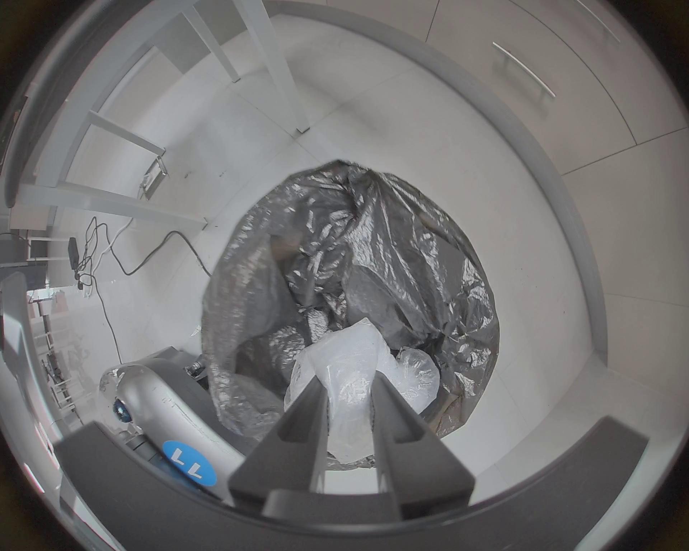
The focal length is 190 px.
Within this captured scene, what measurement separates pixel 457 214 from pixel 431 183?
8.7 centimetres

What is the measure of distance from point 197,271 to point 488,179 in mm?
736

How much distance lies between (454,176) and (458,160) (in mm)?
48

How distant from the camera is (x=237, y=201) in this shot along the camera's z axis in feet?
1.22

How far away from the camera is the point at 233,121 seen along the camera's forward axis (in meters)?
0.36

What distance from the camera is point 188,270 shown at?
382 millimetres

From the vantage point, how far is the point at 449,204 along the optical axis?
0.35 meters

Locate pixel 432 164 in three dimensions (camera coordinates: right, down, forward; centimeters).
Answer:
(19.5, -24.4, 35.0)

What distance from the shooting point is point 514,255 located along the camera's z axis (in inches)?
13.79

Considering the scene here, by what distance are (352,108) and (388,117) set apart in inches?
3.49

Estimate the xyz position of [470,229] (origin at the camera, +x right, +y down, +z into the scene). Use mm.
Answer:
(275, -101, 353)

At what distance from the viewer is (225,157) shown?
0.37 m

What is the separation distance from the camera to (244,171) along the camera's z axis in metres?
0.37

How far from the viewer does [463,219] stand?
35.3cm

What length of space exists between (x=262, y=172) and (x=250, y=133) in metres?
0.13

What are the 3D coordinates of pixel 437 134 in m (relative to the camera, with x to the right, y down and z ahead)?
(0.219, -0.331, 0.345)

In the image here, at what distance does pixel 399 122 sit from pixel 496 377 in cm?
68.6

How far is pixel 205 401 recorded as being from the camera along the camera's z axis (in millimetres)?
208
